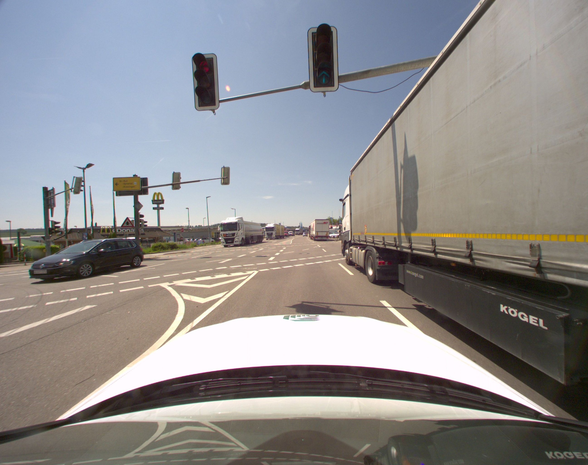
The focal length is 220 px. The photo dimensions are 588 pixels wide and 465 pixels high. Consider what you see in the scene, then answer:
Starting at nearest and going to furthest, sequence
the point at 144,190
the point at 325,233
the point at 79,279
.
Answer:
1. the point at 79,279
2. the point at 144,190
3. the point at 325,233

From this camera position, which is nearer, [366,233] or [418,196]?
[418,196]

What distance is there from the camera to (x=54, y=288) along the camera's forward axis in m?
7.06

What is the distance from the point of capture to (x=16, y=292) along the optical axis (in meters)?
6.74

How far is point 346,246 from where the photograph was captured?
1074cm

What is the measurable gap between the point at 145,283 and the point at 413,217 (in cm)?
772

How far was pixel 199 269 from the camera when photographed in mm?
9398

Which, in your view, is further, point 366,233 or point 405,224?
point 366,233

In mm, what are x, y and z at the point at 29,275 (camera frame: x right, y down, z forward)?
(-13565, 2213, 11118)

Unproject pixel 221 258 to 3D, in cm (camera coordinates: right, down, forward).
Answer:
(-495, 173, 1429)

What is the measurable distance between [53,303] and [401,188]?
27.1 ft

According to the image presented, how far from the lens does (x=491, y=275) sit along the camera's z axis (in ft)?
9.78

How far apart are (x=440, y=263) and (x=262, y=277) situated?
5.35 metres

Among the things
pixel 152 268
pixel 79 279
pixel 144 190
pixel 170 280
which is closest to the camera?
pixel 170 280

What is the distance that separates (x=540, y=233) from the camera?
188 cm

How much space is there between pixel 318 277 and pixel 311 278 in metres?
0.28

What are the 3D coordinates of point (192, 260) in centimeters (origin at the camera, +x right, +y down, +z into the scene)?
(-662, 180, 1378)

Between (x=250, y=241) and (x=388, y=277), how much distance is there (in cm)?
2833

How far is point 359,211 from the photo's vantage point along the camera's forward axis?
24.9 feet

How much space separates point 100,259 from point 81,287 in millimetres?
3626

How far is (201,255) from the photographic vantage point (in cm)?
1751

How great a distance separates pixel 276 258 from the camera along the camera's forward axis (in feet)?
43.3

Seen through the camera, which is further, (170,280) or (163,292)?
(170,280)
